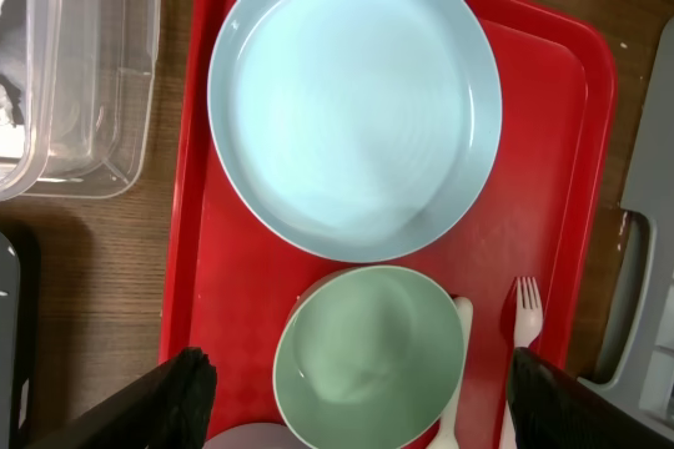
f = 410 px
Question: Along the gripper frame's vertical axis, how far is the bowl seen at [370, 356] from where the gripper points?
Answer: down 0.135 meters

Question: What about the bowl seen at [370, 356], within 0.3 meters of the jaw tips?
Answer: yep

